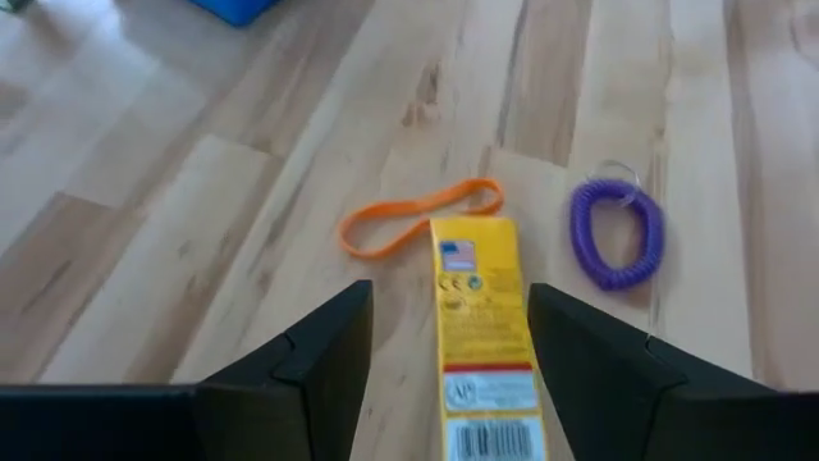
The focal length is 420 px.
A grasp on the purple coil requires a jaw opening of about 0.04m.
Relative to the camera, the yellow packet sits at a depth of 0.14m.
The scene depth at the purple coil is 0.18m.
